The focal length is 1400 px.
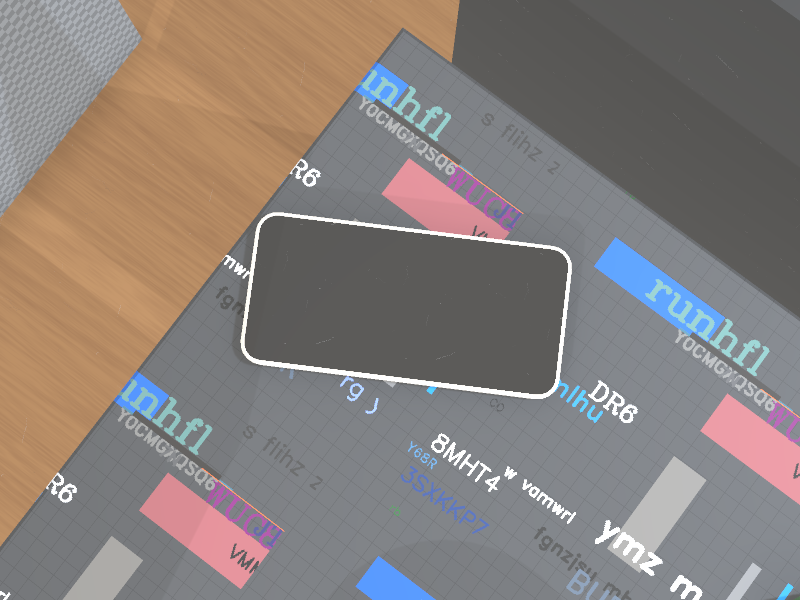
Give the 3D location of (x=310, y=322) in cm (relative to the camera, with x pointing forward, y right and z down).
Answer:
(69.1, -4.4, 1.1)

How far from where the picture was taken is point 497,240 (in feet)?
2.28

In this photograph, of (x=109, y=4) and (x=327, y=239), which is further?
(x=109, y=4)

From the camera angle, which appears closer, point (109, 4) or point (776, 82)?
point (776, 82)

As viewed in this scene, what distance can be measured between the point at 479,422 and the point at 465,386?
2.0cm

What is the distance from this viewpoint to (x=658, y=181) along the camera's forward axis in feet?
3.05

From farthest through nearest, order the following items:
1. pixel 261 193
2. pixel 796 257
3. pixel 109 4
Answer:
pixel 261 193, pixel 109 4, pixel 796 257

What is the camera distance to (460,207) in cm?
70.5

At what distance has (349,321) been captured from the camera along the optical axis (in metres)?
0.69

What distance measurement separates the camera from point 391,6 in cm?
147.1

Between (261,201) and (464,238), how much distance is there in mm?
776

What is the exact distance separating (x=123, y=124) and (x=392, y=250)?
32.64 inches

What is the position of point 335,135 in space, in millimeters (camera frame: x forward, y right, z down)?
(710, -33, -83)

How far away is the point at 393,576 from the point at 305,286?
0.488 ft

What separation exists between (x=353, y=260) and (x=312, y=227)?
26 millimetres

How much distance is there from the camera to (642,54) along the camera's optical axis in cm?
74.7

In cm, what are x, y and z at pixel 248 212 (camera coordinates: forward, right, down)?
(144.7, -15.7, -9.0)

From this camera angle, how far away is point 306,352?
68.9 centimetres

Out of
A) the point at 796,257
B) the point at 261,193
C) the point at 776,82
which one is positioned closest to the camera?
the point at 776,82

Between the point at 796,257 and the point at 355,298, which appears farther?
the point at 796,257

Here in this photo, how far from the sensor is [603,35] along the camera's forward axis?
761mm

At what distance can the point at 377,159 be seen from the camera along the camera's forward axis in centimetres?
70.8
